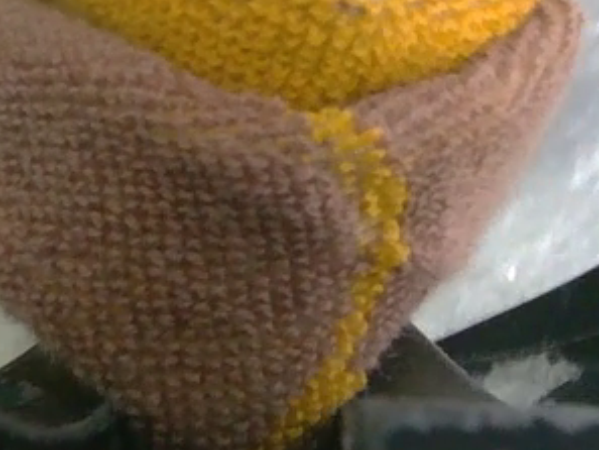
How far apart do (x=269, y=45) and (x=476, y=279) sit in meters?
0.241

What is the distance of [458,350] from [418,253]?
0.126m

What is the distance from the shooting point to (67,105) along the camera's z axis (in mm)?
71

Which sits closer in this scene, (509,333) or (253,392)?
(253,392)

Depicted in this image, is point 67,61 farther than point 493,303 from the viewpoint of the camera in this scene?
No

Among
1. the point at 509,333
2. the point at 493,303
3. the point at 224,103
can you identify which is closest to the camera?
the point at 224,103

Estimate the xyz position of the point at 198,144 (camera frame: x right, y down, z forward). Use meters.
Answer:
(-0.008, -0.007, 0.070)

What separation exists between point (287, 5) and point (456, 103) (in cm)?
1.8

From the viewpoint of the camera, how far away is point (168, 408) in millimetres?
71

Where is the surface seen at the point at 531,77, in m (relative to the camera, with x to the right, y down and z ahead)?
(0.023, -0.014, 0.084)

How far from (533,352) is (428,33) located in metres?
0.132

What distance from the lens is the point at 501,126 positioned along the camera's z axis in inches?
3.18

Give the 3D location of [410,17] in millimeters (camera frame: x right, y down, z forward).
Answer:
(10, -19, 77)

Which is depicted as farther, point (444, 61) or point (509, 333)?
point (509, 333)

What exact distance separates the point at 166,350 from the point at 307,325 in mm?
12

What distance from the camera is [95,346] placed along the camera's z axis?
0.242 feet

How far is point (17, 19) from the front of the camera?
7.5 cm

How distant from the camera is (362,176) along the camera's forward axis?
0.239 ft

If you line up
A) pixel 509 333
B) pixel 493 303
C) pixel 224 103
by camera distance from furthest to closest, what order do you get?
pixel 493 303, pixel 509 333, pixel 224 103

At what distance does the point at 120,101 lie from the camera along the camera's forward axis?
0.070 m

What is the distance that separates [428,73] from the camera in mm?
81

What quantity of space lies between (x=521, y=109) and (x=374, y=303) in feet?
0.078

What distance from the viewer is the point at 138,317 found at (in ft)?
0.238
